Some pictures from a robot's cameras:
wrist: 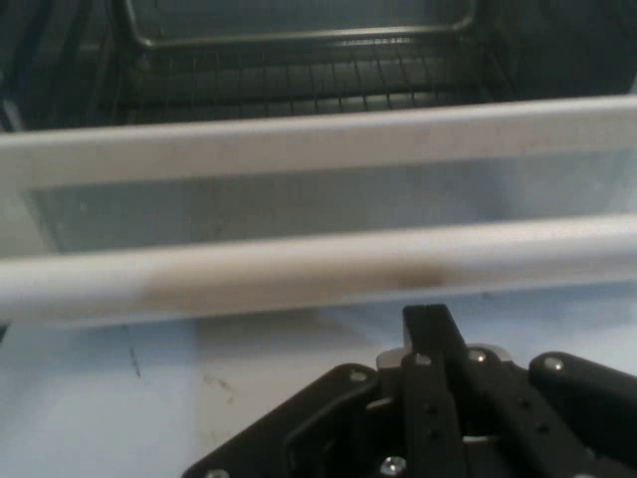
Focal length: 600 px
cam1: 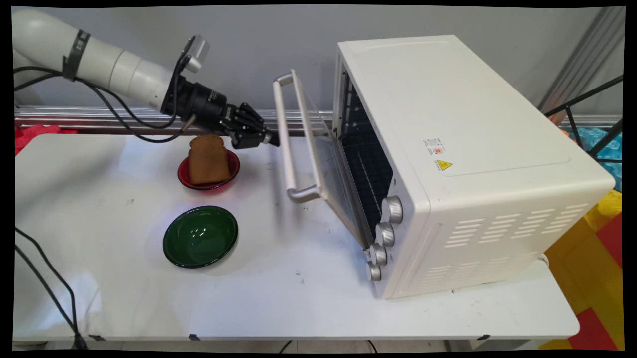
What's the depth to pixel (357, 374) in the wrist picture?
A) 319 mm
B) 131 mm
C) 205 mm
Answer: B
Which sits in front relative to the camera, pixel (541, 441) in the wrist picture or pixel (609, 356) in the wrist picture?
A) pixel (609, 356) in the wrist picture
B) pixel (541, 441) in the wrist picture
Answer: B
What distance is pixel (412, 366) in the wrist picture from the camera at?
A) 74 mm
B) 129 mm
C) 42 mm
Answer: B
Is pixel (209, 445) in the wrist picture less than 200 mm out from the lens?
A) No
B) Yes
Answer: A
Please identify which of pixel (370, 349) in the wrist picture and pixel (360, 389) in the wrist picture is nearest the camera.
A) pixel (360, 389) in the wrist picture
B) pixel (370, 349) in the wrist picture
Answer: A
